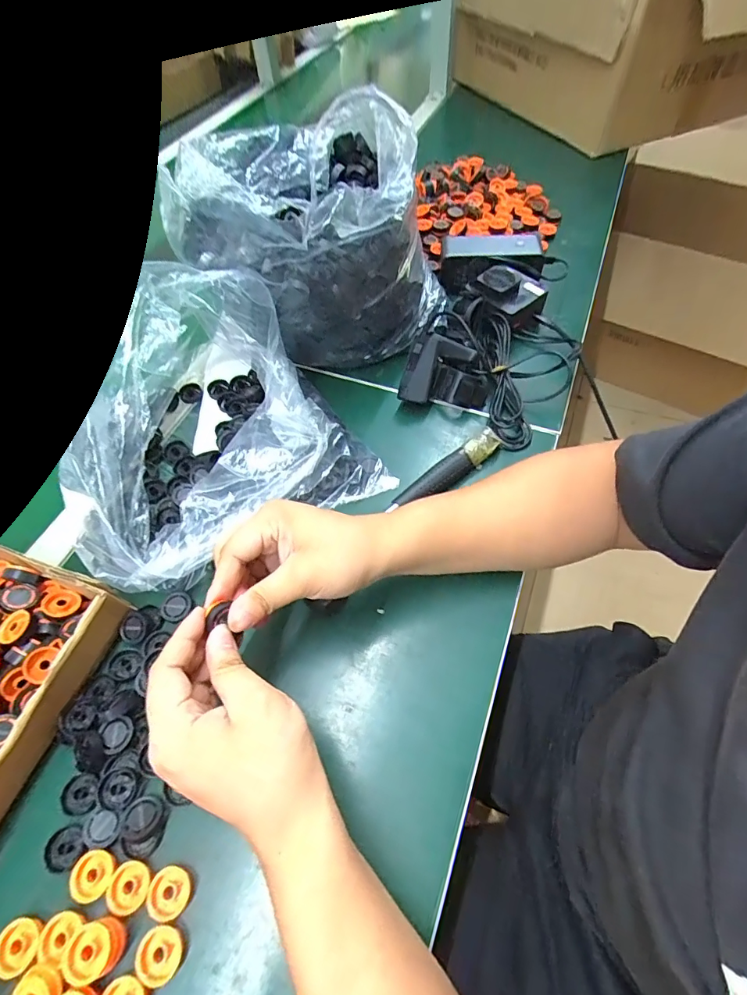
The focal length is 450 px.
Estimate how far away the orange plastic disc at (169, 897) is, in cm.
28.3
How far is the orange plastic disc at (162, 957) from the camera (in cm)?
26.8
